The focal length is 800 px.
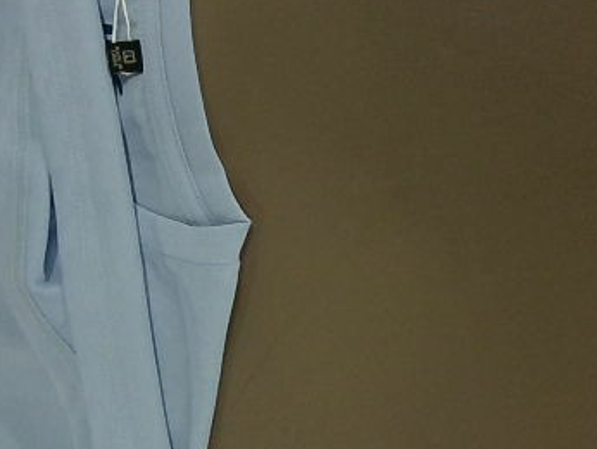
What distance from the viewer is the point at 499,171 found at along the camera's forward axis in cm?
30.5

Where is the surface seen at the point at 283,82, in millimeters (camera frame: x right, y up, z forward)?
(-6, 60, 331)

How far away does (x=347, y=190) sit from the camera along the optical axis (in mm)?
325

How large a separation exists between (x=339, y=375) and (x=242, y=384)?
0.04 metres

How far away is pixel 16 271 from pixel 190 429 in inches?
4.19

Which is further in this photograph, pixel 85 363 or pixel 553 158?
pixel 85 363

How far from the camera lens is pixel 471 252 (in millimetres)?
311

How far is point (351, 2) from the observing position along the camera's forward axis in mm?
319

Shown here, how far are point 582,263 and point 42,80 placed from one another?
0.24 m

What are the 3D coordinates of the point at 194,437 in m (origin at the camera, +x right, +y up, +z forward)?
(-0.046, -0.094, 0.358)

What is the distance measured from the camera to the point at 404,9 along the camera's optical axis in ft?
1.02

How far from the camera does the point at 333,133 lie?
0.33 meters

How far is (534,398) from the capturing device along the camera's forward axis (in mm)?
308

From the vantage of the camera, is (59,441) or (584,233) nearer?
(584,233)

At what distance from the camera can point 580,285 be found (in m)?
0.30

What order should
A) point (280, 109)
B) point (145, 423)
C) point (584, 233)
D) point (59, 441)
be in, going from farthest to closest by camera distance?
point (59, 441)
point (145, 423)
point (280, 109)
point (584, 233)

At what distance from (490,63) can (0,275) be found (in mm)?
245

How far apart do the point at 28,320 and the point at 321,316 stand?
14.2 centimetres

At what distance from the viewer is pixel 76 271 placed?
35.4 cm

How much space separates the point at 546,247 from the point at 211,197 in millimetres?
139

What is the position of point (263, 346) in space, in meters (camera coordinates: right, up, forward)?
(-0.015, -0.052, 0.344)

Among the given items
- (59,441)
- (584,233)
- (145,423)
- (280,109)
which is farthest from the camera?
(59,441)

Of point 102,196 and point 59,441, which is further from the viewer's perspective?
point 59,441
